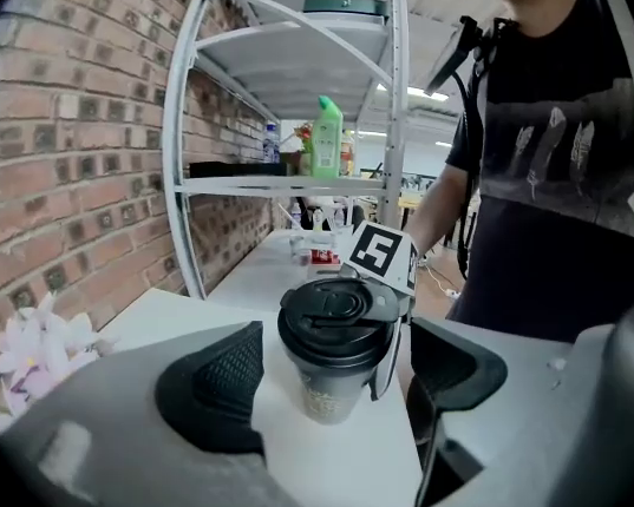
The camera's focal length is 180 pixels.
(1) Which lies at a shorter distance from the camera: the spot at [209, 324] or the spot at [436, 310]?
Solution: The spot at [209, 324] is in front.
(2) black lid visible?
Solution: yes
